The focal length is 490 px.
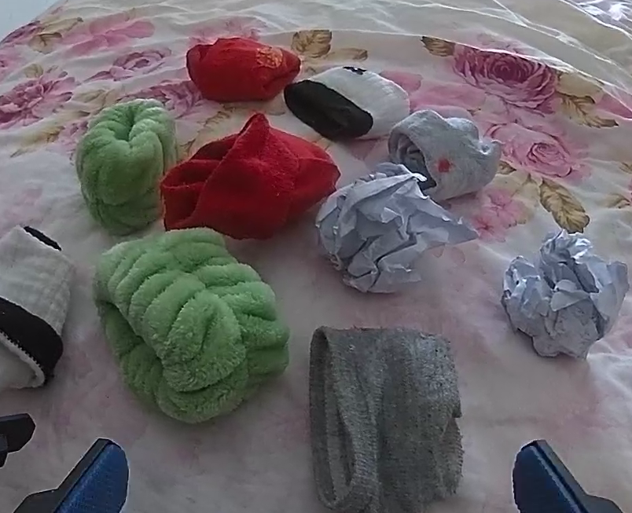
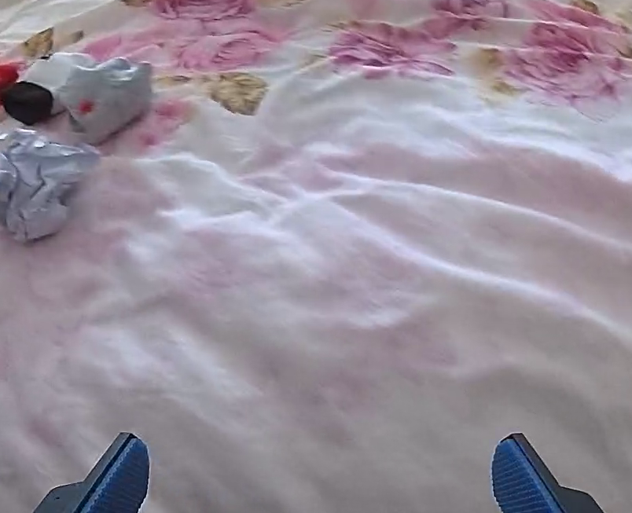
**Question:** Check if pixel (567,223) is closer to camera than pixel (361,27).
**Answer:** yep

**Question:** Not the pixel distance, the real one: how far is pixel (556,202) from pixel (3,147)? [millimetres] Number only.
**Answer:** 294

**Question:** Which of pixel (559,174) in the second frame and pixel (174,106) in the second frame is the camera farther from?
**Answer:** pixel (174,106) in the second frame

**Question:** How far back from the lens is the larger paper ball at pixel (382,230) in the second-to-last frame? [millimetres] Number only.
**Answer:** 222

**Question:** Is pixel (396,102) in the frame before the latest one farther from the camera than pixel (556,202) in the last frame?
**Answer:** yep

